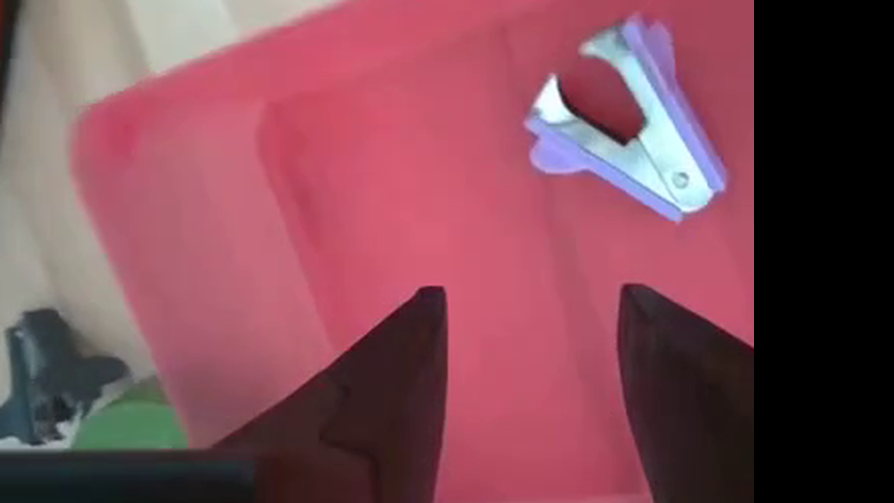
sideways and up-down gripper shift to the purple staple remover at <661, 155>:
Right: 1.6 inches, up: 0.2 inches.
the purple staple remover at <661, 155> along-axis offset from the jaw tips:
3.0 inches.
